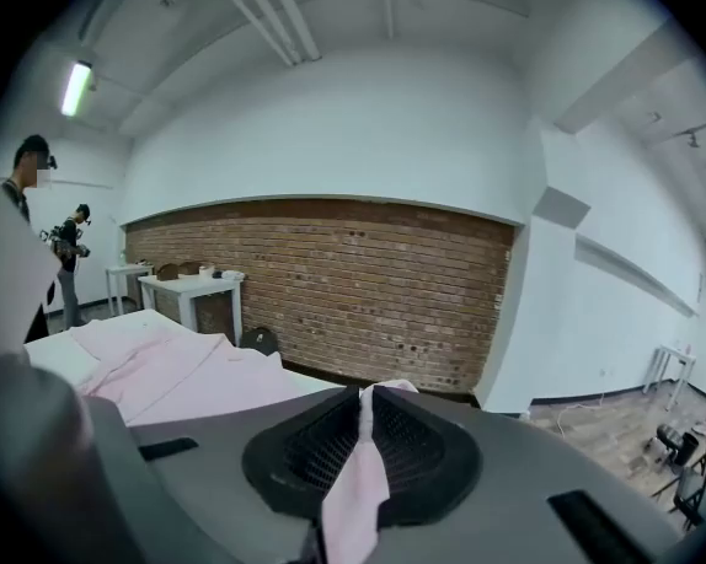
**Question:** Let me know the depth of the point at x=214, y=289. Round it.
**Answer:** About 123 cm.

**Question:** Tell me if the point at x=335, y=152 is nearer to the camera than 50 cm. (yes/no)
**Answer:** No.

**Question:** Distance of the point at x=518, y=246 from the lens? Round it.
**Answer:** About 97 cm.

**Question:** Guess how far the point at x=482, y=302 is from the lens. Round it.
**Answer:** About 112 cm.

**Question:** The point at x=362, y=251 — depth? Round it.
**Answer:** About 128 cm.

**Question:** How far is the point at x=362, y=251 from the point at x=397, y=175? Round it.
**Answer:** About 55 cm.

